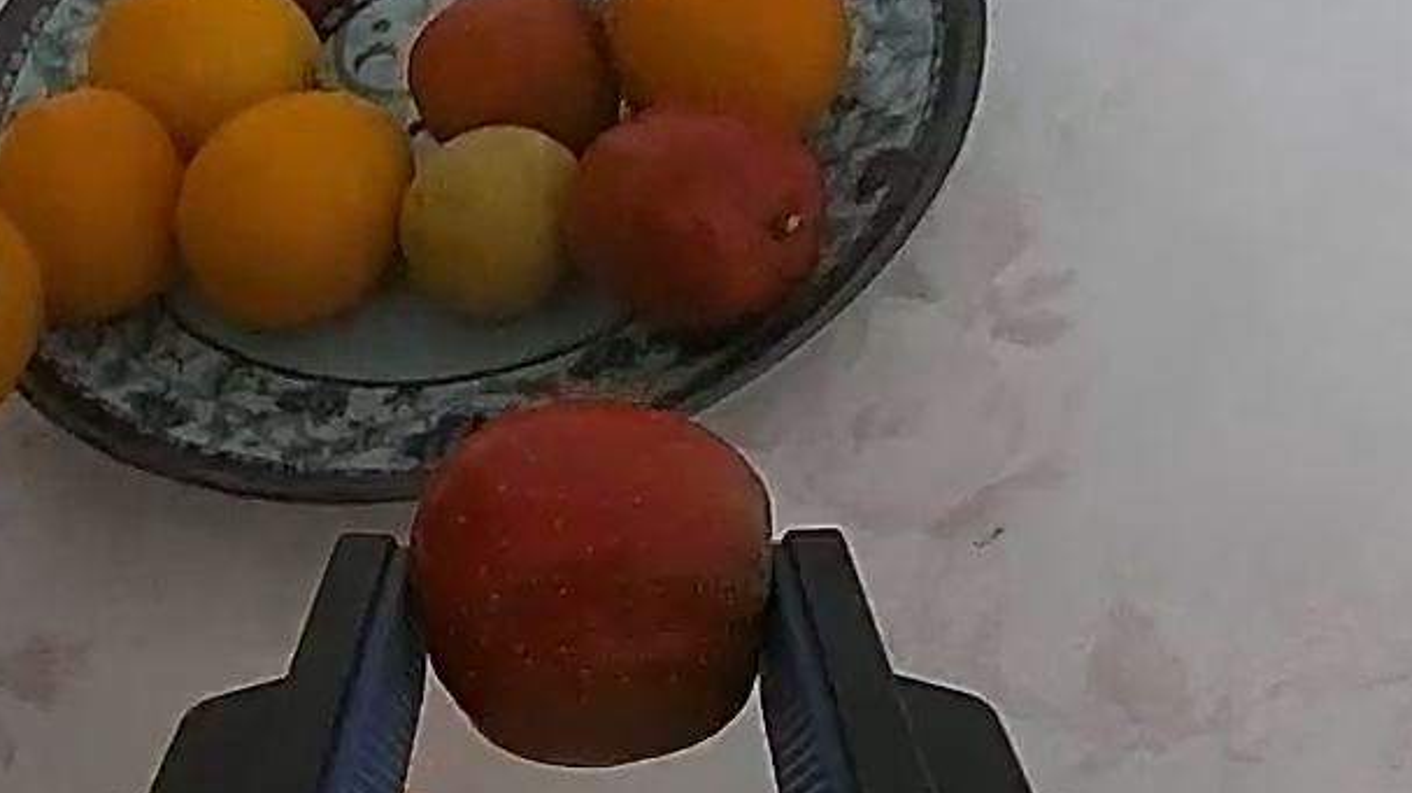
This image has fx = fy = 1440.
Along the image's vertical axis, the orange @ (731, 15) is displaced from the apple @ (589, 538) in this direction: up.
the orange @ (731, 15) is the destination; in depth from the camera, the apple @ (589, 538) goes farther
